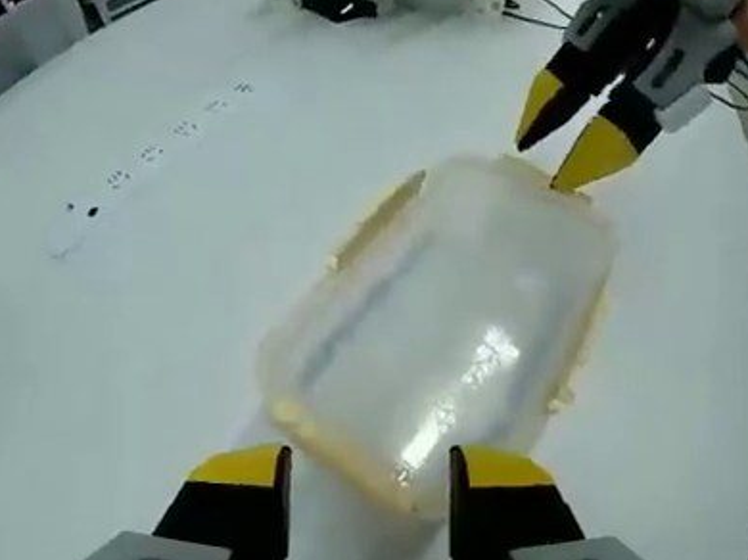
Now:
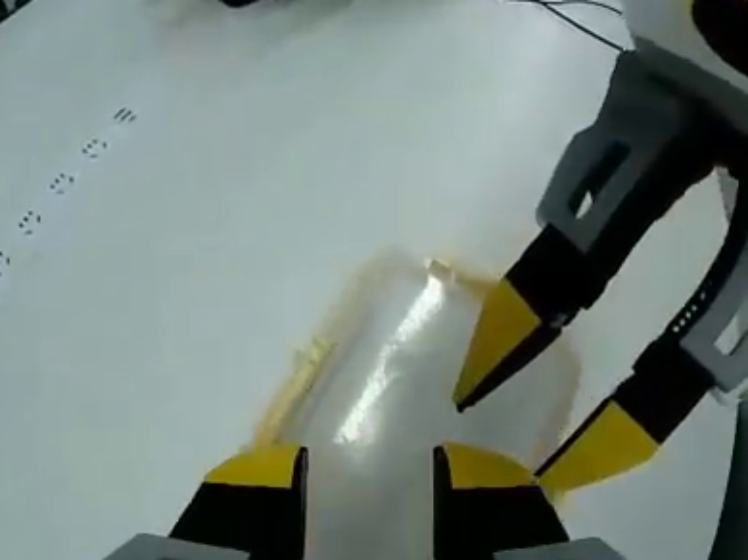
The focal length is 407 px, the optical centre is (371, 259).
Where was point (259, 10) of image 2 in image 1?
[356, 26]
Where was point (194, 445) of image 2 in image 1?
[279, 318]
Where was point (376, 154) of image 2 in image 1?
[455, 129]
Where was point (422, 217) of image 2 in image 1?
[491, 173]
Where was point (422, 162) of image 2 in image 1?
[492, 137]
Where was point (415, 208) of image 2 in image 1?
[485, 166]
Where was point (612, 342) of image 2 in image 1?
[656, 285]
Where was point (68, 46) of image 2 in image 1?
[184, 42]
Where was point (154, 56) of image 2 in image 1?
[266, 52]
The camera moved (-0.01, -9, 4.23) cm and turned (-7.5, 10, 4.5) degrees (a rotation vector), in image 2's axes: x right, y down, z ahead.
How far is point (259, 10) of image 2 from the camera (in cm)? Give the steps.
Match in image 1: (356, 26)
Lens distortion: too large to triangulate
Estimated depth ~ 40.7 cm
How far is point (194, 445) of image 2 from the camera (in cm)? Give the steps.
Match in image 1: (279, 318)
Lens distortion: too large to triangulate
Estimated depth ~ 18.9 cm
